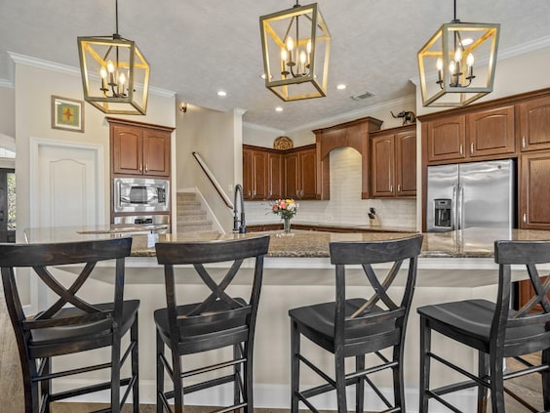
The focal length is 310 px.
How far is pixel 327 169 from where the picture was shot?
19.2 feet

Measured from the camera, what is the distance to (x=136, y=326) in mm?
1631

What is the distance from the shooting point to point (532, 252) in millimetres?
1143

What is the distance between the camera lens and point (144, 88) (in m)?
2.18

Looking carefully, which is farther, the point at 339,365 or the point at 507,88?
the point at 507,88

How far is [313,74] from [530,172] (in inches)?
111

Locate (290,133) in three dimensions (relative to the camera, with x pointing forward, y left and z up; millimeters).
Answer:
(6776, -340, 1600)

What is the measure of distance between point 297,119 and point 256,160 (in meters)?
1.14

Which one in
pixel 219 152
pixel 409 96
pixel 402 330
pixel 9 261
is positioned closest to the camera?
pixel 9 261

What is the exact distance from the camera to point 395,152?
15.0ft

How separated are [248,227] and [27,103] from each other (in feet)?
11.3

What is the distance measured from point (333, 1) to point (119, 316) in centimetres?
268

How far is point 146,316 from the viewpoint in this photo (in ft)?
6.28

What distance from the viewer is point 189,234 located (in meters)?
2.35

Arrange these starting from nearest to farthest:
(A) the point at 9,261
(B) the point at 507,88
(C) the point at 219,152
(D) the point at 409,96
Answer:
(A) the point at 9,261 < (B) the point at 507,88 < (D) the point at 409,96 < (C) the point at 219,152

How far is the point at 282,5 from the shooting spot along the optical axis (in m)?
2.57

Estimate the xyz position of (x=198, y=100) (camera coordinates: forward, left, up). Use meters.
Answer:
(4.93, 1.20, 1.67)

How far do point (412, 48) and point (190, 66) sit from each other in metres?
2.54

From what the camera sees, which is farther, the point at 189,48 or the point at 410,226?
the point at 410,226

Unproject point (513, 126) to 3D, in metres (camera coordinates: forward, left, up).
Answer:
(3.16, -2.51, 0.84)

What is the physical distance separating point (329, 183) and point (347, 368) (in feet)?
14.3

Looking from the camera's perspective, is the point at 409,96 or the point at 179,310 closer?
the point at 179,310

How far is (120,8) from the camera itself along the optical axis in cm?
265
